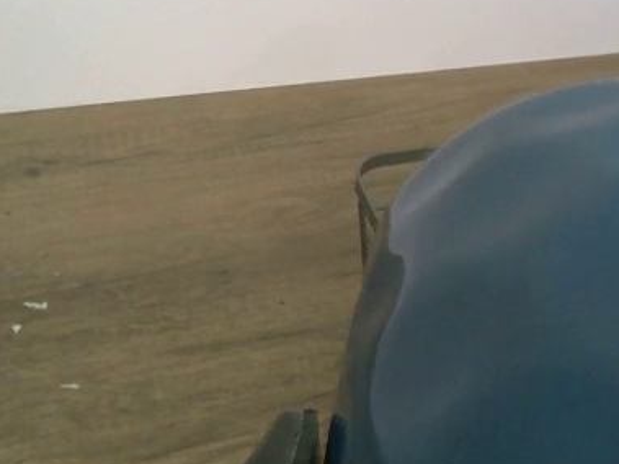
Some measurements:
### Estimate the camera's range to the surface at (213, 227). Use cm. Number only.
48.7

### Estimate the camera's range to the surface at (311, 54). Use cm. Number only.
63.0

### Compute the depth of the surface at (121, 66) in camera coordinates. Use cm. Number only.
58.5

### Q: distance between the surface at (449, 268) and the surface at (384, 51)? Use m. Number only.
0.609

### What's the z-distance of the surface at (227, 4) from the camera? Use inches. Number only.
22.5

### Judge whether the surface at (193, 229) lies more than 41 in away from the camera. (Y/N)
N.

